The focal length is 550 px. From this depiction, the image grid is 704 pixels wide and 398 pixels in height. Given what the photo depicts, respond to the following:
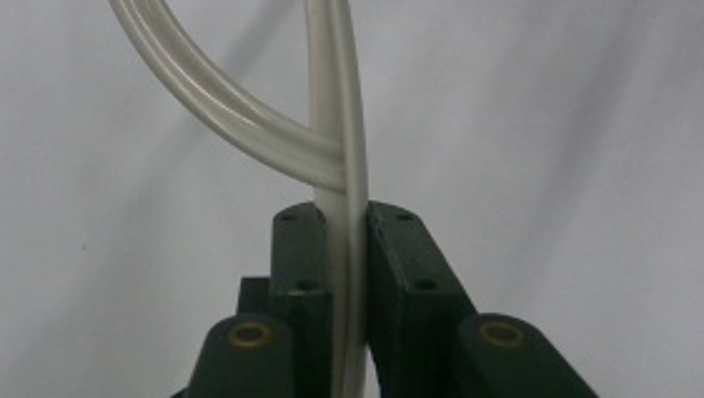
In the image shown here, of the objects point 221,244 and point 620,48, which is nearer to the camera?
point 221,244

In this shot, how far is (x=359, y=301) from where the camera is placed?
0.307 feet

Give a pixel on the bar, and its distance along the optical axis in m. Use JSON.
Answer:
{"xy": [344, 221], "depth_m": 0.093}

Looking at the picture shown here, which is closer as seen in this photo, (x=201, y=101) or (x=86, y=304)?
(x=201, y=101)

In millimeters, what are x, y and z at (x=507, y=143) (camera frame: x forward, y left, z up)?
(204, -55, 20)

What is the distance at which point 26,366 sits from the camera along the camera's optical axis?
0.508 ft

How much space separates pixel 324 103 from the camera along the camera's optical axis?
92mm

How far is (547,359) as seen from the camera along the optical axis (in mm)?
65

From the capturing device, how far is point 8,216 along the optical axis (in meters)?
0.167

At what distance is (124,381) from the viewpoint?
0.520 feet

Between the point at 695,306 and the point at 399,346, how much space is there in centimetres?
16.2

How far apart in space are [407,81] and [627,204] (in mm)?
90

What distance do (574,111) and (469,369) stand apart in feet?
0.556

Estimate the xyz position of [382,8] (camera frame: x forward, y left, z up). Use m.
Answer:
(0.214, -0.011, 0.074)

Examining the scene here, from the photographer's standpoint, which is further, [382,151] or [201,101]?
[382,151]

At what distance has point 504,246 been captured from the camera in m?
0.191

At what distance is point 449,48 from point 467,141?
0.126ft

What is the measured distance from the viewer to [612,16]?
0.744 ft
